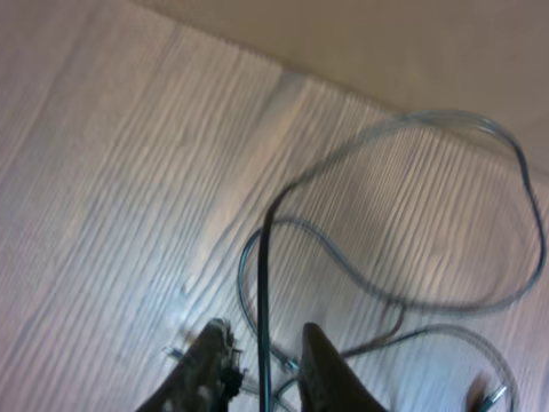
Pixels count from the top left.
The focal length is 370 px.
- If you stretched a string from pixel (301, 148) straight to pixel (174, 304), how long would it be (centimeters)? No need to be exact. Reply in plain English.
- 20 cm or so.
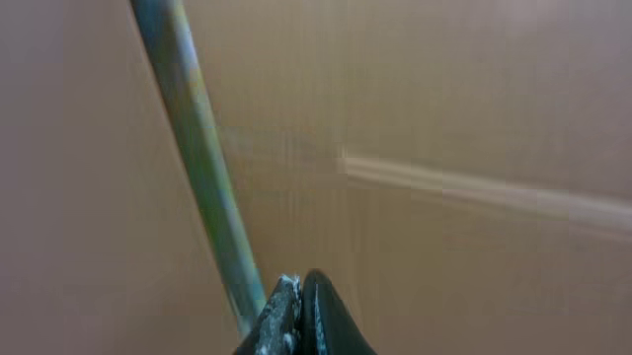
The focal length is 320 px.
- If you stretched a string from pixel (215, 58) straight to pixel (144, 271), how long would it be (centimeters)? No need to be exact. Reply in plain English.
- 30 cm or so.
